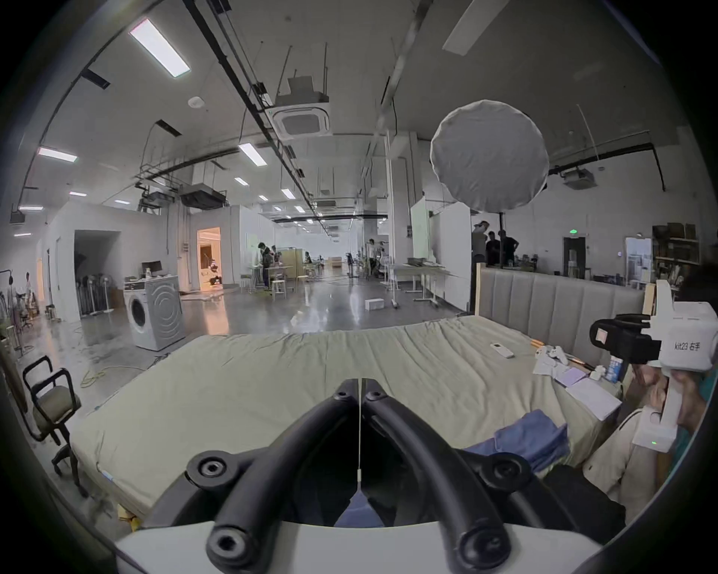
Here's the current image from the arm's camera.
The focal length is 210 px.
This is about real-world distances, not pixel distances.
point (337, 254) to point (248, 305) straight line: 4.09 m
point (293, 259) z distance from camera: 6.96 m
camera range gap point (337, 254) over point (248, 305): 3.33 m
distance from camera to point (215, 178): 6.02 m
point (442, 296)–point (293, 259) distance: 5.00 m
